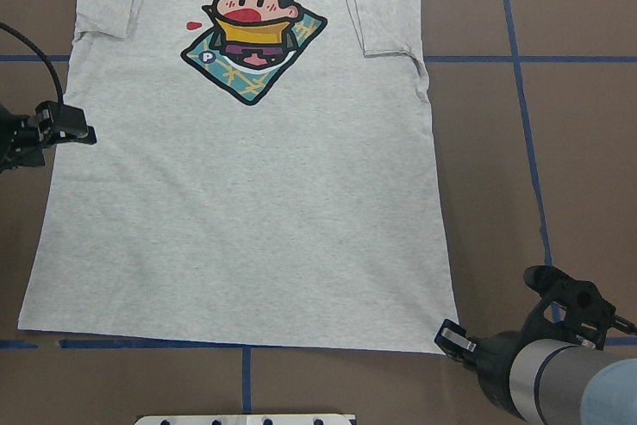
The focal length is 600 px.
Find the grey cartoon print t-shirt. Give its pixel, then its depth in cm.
(247, 69), 88.5 cm
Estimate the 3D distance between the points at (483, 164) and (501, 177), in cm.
2.9
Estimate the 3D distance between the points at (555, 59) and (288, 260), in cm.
50.1
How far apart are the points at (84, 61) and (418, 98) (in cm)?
49.2
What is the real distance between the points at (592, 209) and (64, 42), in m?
0.790
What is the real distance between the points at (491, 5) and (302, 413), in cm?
65.1
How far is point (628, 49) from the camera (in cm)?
91.0
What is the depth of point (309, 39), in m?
0.908
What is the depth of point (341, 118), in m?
0.857
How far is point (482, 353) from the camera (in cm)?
57.3
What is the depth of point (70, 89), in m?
0.872
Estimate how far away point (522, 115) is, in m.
0.869
